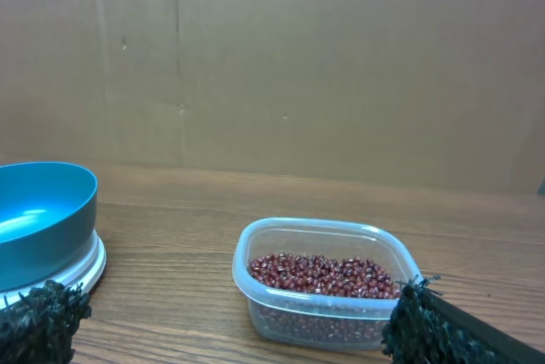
Input: How far across, left or right, is the tub at <323, 305> from the jaws?
1. 0.062 m right
2. 0.062 m left
Output: 1.
Input: Compute the distance between the fingertips and the round blue bowl at <6, 222>.
1. 0.716 m
2. 0.387 m
Output: 2.
Input: you need to point at the tub at <323, 305> - up or down in your camera picture?
1. down
2. up
Output: 1.
Input: How much approach distance remains between the fingertips and the tub at <323, 305>?
1. 0.112 m
2. 0.062 m
3. 0.201 m
4. 0.363 m
Output: 1.
